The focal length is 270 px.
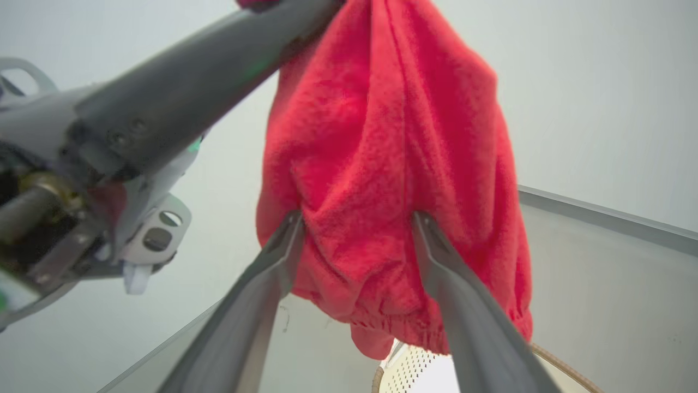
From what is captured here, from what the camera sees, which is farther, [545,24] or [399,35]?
[545,24]

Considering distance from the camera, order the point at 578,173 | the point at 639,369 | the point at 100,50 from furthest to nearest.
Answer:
the point at 578,173, the point at 639,369, the point at 100,50

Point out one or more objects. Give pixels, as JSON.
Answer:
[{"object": "cloth", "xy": [393, 164]}, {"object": "cream perforated basket", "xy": [407, 368]}]

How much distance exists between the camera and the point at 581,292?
1.937 ft

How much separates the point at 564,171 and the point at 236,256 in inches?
34.73

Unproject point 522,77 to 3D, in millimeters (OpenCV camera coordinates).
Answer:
(431, -292, 650)

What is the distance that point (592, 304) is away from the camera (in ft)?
1.856

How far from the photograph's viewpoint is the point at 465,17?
0.666 m

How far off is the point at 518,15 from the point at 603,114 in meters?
0.294

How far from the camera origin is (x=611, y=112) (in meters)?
0.563

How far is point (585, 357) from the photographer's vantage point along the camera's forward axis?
490 millimetres

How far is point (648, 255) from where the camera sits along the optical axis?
62.6 centimetres

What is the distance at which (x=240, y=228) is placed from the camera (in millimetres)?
660

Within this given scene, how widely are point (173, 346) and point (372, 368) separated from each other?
17.30 inches

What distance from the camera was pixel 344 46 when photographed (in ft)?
0.324

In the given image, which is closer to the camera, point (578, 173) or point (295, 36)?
point (295, 36)

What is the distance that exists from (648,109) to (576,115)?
0.125m

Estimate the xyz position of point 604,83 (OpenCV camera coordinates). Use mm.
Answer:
(547, -239, 547)
